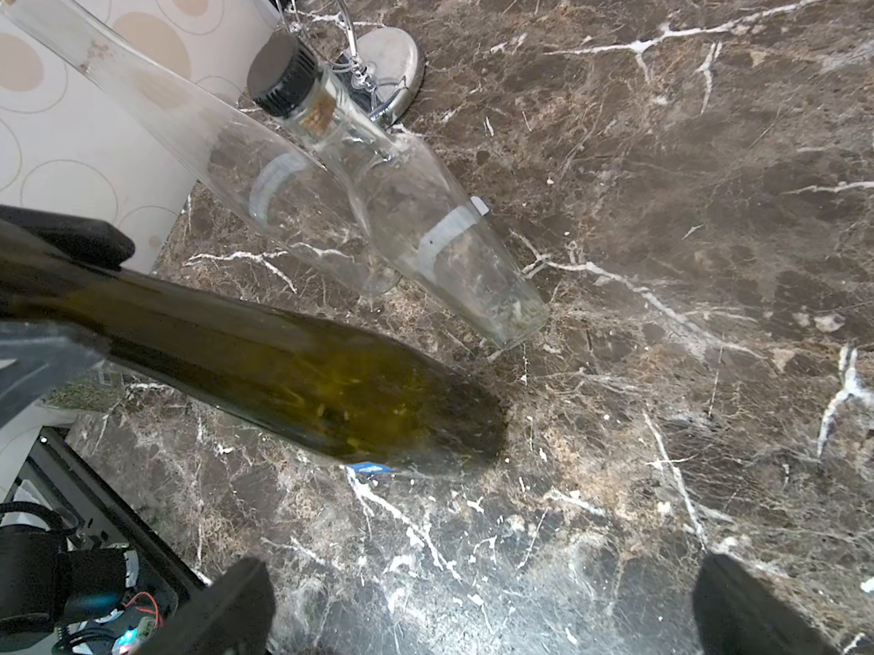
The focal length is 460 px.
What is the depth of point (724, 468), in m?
0.305
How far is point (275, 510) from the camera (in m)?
0.446
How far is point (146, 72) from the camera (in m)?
0.269
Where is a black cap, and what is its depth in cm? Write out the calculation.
Position in the image: (283, 70)
Edge pixels: (257, 104), (305, 45)
Span in the image = √((305 - 257)² + (104 - 45)²) = 76 px
True span ≈ 2.7 cm
Distance = focal length × true span / span in the image = 460 × 2.7 / 76 = 16.3 cm
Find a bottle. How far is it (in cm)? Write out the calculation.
Position in the image: (433, 236)
Edge pixels: (360, 218), (436, 156)
Span in the image = √((436 - 360)² + (218 - 156)²) = 98 px
True span ≈ 4.8 cm
Distance = focal length × true span / span in the image = 460 × 4.8 / 98 = 22.5 cm
